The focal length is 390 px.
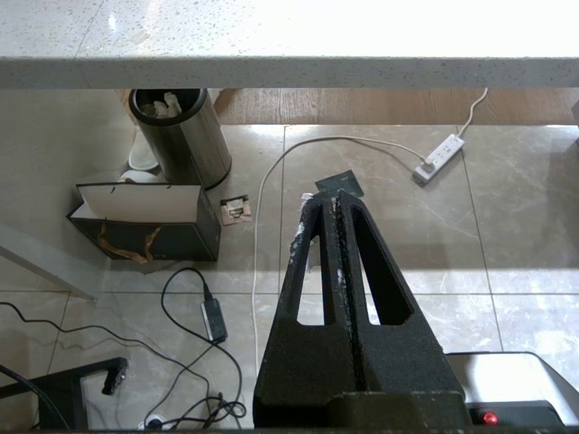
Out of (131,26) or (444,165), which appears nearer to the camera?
(131,26)

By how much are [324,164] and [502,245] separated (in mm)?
616

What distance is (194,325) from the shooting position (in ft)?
3.670

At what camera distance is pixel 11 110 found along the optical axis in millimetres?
897

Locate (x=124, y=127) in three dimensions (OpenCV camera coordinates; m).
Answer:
(-0.566, -0.308, 1.347)

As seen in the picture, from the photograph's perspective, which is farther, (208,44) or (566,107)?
(566,107)

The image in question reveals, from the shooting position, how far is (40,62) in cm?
36.9

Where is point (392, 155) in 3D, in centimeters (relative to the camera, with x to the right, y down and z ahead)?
(35.6, -21.3, 133.4)

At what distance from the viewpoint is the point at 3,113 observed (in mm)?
880

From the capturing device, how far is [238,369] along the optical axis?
1.054 m

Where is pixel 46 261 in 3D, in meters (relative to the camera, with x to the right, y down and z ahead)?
(-0.653, 0.119, 1.049)

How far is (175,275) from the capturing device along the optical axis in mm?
1189

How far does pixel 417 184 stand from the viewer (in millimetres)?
1281

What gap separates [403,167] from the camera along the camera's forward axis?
1.311 meters

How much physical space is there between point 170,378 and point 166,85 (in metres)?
0.902

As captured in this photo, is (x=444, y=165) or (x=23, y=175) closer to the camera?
(x=23, y=175)

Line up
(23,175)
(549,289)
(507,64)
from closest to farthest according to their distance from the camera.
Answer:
(507,64) < (23,175) < (549,289)

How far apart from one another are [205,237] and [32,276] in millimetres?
593

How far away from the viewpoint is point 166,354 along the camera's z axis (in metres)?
1.086

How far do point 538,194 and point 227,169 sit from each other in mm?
1030

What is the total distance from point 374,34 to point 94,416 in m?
1.136

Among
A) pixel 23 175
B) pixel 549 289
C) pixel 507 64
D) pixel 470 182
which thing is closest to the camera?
pixel 507 64

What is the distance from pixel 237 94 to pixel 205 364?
97.2cm
